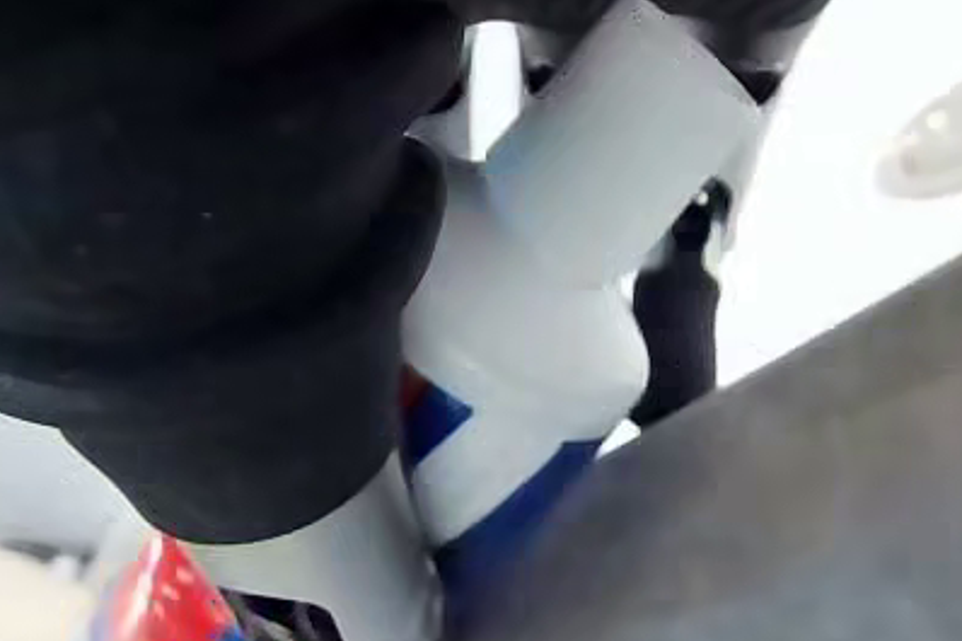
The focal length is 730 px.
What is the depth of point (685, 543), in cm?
11.7
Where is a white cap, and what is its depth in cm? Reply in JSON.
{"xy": [639, 117], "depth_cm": 7.8}
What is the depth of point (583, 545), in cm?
9.8
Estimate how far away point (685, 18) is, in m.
0.08
